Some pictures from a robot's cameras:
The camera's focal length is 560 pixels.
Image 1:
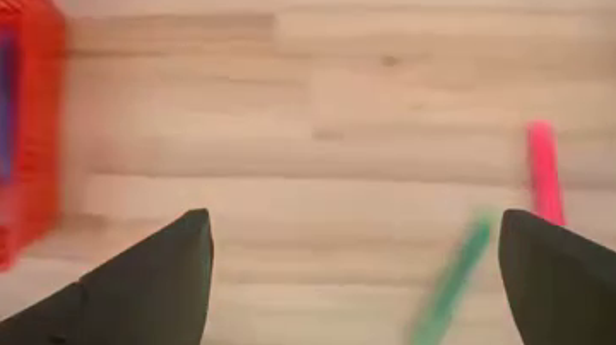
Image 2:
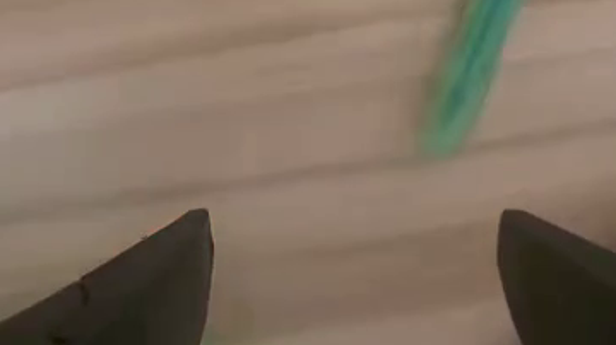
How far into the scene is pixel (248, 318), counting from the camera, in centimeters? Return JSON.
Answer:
{"estimate_cm": 17.1}
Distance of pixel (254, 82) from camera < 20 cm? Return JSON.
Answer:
{"estimate": true}
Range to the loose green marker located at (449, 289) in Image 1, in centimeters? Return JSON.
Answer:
{"estimate_cm": 29.6}
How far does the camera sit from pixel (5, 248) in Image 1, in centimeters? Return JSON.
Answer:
{"estimate_cm": 27.6}
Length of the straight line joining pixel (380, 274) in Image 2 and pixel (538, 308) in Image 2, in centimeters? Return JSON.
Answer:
{"estimate_cm": 8.1}
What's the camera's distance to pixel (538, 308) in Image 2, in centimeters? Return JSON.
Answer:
{"estimate_cm": 9.1}
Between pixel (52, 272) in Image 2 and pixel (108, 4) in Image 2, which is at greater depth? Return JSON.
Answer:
{"estimate": "pixel (52, 272) in Image 2"}
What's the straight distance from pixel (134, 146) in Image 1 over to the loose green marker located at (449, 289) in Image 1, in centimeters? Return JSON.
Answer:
{"estimate_cm": 18.8}
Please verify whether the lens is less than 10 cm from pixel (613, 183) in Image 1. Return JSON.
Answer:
{"estimate": false}
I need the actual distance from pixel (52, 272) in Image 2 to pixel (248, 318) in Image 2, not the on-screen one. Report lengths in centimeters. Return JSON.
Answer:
{"estimate_cm": 5.9}
